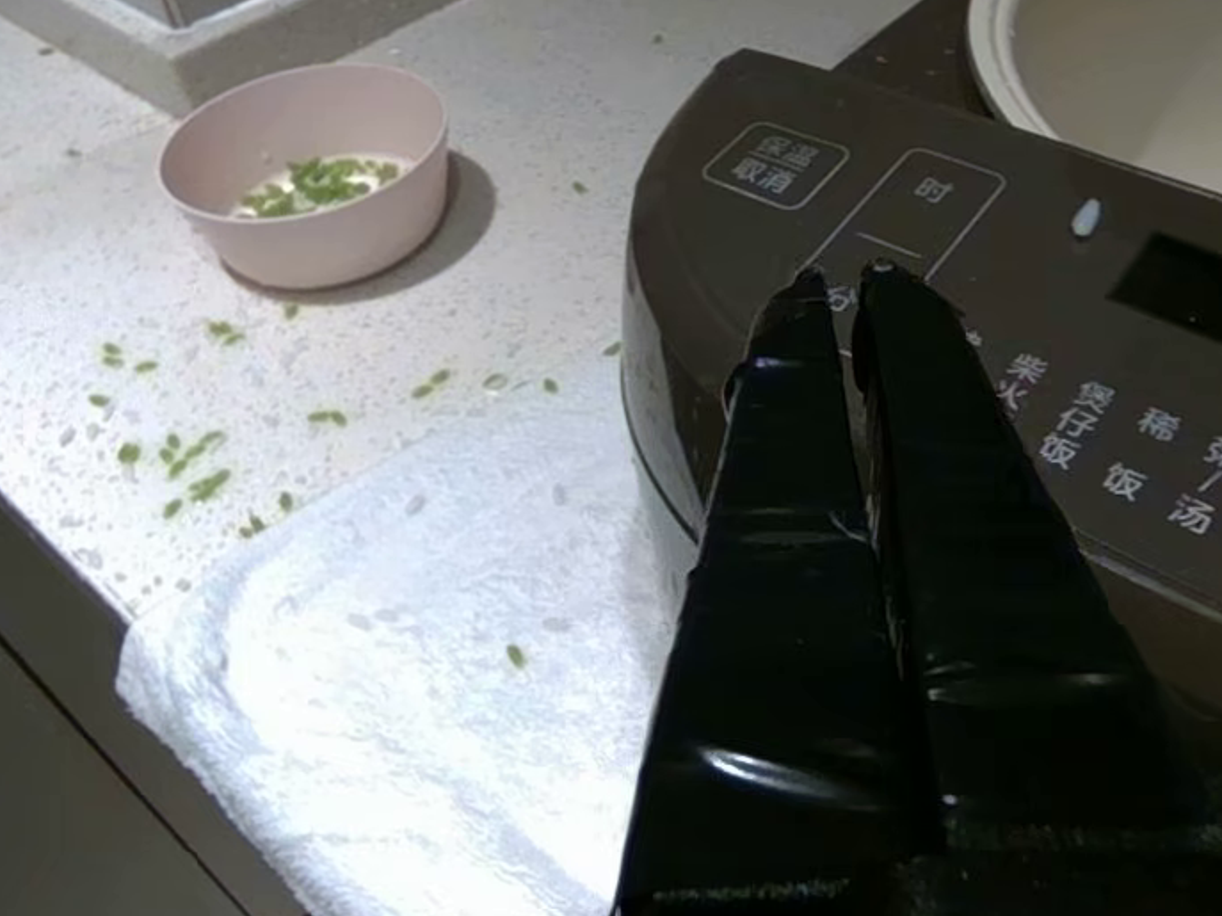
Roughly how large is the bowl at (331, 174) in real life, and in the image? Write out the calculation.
Actual span ≈ 12.2 cm
Edges: (165, 192), (449, 163)
Apparent span = √((449 - 165)² + (192 - 163)²) = 285 px
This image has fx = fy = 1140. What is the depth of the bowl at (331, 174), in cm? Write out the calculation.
Distance from the camera = focal length · actual span / apparent span = 1140 · 12.2 / 285 = 48.8 cm
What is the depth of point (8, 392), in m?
0.441
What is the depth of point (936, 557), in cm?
8.8
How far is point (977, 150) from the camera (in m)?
0.193
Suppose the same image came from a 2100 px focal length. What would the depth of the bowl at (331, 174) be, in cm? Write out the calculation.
Distance from the camera = focal length · actual span / apparent span = 2100 · 12.2 / 285 = 89.9 cm
